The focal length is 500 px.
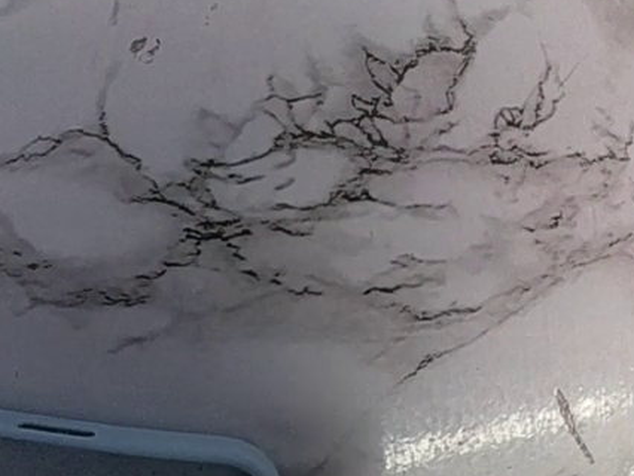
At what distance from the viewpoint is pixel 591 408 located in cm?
12.1

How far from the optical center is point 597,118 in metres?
0.125

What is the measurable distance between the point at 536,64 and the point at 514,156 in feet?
0.093

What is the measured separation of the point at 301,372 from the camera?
113 millimetres

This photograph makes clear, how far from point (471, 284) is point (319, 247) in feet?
0.126

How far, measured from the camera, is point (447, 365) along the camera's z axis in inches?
4.61

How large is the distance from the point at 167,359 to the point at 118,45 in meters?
0.078

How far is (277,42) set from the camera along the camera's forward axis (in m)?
0.116

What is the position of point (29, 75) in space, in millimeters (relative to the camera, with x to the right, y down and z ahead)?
(-72, -43, 110)

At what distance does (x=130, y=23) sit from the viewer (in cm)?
11.3

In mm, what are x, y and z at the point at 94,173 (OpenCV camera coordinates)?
(-52, -16, 110)

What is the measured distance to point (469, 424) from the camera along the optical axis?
117 mm

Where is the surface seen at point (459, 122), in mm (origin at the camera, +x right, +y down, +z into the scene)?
(35, -29, 120)

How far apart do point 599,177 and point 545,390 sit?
0.060 m

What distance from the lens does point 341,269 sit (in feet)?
0.379

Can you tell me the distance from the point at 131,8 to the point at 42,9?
2.6 cm

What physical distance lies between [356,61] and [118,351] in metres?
0.090

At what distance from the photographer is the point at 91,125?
0.111 meters
